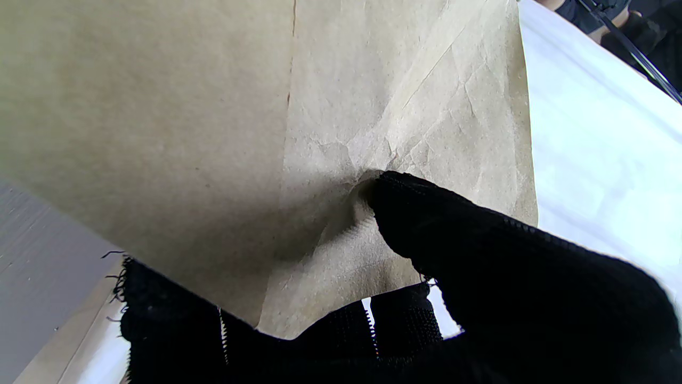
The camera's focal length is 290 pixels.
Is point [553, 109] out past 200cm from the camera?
Nope
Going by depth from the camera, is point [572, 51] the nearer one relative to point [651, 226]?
Nope
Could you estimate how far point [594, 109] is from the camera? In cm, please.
77.5cm
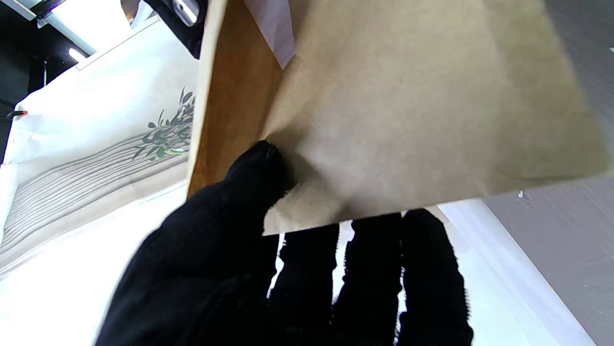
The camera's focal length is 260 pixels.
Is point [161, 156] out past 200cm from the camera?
Nope
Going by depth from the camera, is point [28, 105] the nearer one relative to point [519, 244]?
Nope
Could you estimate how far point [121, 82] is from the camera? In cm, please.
91.4cm
